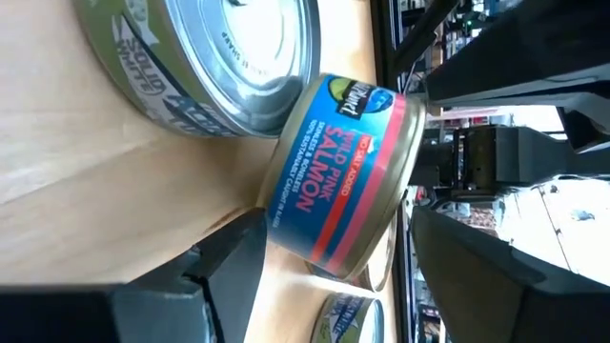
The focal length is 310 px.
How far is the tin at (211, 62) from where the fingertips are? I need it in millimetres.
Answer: My estimate: 65 mm.
